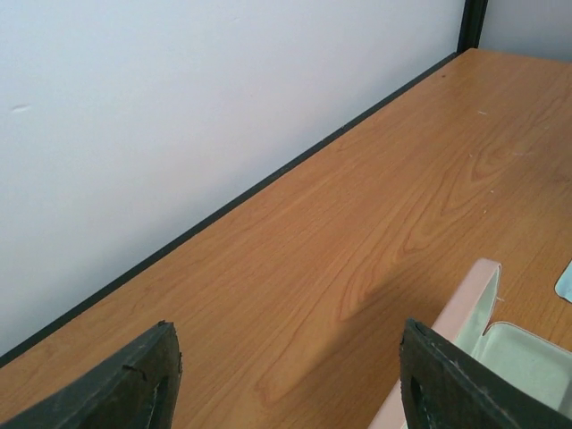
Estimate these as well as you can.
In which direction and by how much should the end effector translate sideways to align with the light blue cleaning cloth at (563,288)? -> Right by 236 millimeters
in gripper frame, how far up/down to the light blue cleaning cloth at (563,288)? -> Down by 108 millimeters
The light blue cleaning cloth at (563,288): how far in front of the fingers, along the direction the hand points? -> 173 millimeters
